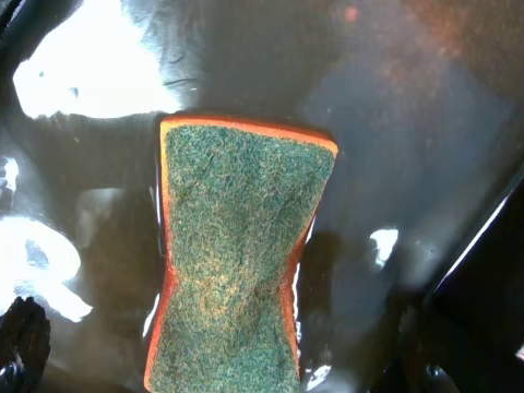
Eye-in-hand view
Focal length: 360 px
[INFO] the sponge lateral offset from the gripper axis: 0.9 cm right.
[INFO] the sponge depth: 11.8 cm.
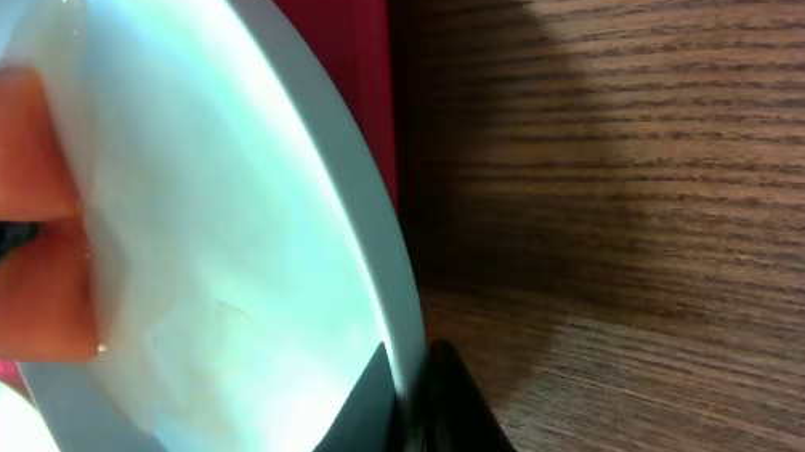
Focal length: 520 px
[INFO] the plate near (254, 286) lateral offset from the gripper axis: 3.9 cm left.
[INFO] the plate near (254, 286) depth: 12.4 cm.
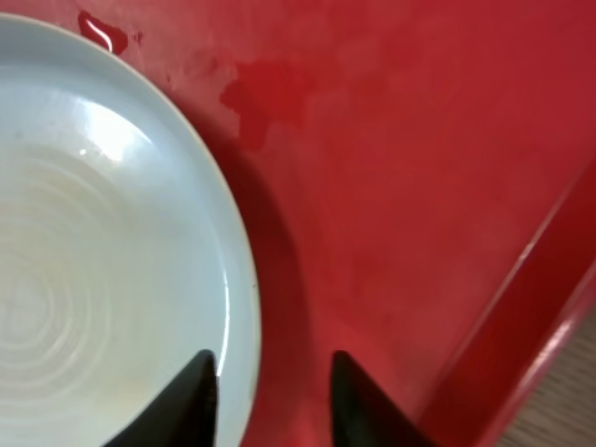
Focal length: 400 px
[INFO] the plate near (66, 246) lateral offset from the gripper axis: 6.7 cm left.
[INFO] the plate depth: 12.9 cm.
